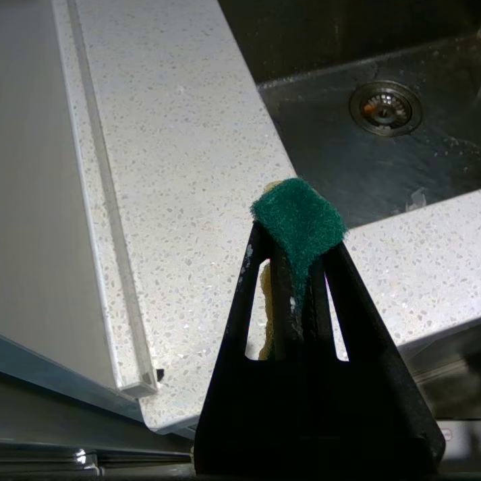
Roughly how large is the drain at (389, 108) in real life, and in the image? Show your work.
Actual size ≈ 11.8 cm
Edges: (349, 108), (421, 108)
Size in the image = 421 - 349 = 72 px
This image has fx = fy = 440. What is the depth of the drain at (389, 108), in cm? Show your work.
Depth = focal length * actual size / size in the image = 440 * 11.8 / 72 = 72.1 cm
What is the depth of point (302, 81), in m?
0.73
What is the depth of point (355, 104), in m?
0.72
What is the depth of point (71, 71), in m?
0.45
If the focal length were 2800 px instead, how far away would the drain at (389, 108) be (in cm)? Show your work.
Depth = focal length * actual size / size in the image = 2800 * 11.8 / 72 = 458.9 cm
